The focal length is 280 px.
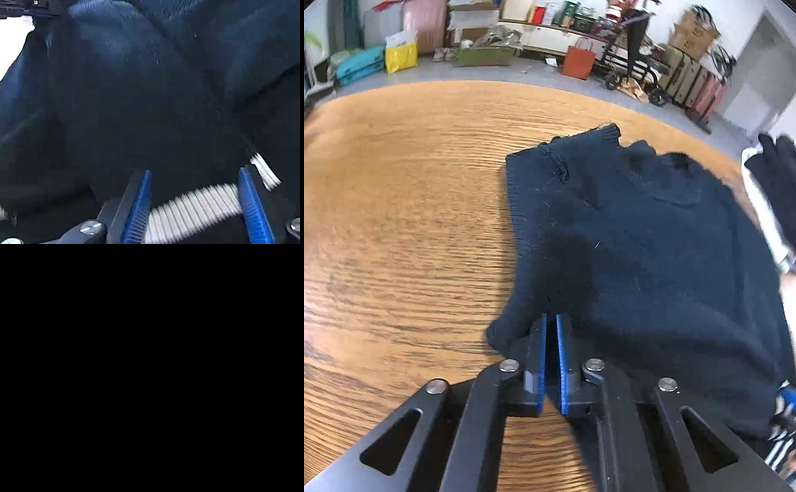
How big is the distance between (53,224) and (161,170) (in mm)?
74

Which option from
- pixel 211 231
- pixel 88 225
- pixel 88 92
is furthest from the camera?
pixel 88 92

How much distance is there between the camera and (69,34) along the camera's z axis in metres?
0.221

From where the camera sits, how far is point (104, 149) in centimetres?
14.8

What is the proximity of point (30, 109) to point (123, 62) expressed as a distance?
85 millimetres

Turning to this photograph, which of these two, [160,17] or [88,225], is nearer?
[88,225]

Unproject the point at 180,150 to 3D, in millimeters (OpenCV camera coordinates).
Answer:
(14, 14, 130)

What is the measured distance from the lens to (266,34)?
0.511ft

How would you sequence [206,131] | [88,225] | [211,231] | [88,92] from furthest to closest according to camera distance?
[88,92], [206,131], [211,231], [88,225]

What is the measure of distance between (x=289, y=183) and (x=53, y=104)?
15.5 cm

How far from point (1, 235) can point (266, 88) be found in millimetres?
188

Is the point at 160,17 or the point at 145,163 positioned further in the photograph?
the point at 160,17

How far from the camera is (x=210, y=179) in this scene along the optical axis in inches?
4.58

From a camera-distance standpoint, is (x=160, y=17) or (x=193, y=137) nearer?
(x=193, y=137)

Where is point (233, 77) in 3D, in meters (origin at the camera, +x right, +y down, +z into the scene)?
(0.047, -0.025, 0.149)

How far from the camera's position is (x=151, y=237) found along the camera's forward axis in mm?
110

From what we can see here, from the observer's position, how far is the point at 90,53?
7.56 inches

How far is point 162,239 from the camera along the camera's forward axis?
108 millimetres

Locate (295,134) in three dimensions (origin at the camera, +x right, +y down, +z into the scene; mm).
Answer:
(72, 7, 124)

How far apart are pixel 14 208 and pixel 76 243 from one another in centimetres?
10.8

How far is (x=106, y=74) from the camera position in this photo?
6.81 inches

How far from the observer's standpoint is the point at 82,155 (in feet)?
0.505
